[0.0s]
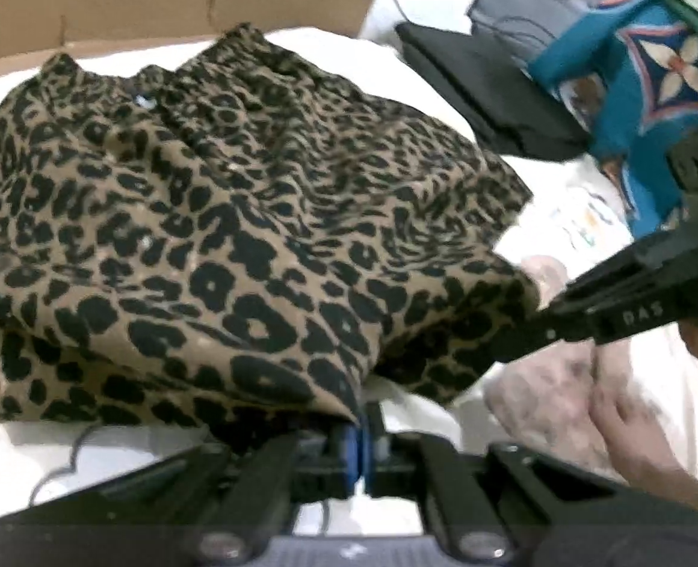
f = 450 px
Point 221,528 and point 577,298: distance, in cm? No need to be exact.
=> Measured point to point, point 221,528 and point 577,298 are 17 cm apart.
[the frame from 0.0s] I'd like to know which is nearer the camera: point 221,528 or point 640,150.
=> Of point 221,528 and point 640,150, the shallower in depth is point 221,528.
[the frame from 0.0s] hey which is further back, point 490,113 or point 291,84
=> Seen from the camera, of point 490,113 and point 291,84 the further one is point 490,113.
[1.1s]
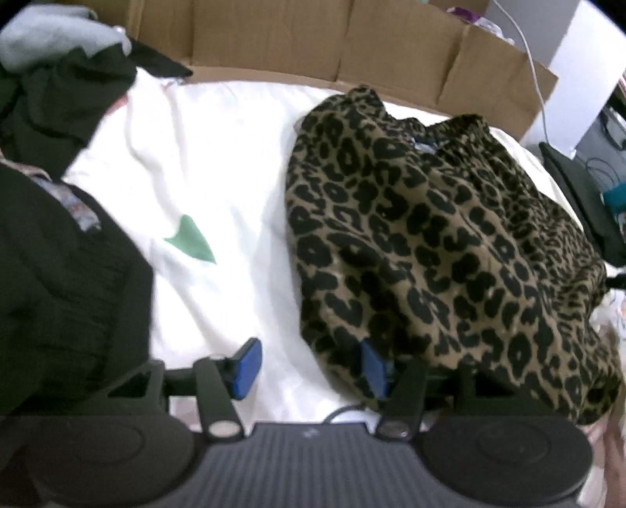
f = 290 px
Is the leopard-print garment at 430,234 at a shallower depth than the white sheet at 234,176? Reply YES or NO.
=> YES
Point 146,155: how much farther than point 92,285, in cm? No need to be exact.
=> The additional distance from the camera to point 146,155, beyond point 92,285, is 9 cm.
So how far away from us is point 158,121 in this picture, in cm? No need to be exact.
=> The distance from the camera to point 158,121 comes out to 27 cm.
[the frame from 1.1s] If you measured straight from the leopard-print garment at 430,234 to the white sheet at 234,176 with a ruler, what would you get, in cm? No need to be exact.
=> distance from the leopard-print garment at 430,234 to the white sheet at 234,176 is roughly 18 cm
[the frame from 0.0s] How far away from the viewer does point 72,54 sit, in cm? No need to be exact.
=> The picture puts point 72,54 at a depth of 43 cm.
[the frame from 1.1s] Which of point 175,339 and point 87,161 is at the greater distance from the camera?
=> When point 175,339 and point 87,161 are compared by camera distance, the farther is point 87,161.
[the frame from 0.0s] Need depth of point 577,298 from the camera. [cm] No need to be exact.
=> The camera is separated from point 577,298 by 18 cm.
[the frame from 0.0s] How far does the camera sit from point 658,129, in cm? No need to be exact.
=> In camera coordinates, point 658,129 has a depth of 49 cm.
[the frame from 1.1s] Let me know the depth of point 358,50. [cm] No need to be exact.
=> Point 358,50 appears at a camera distance of 42 cm.
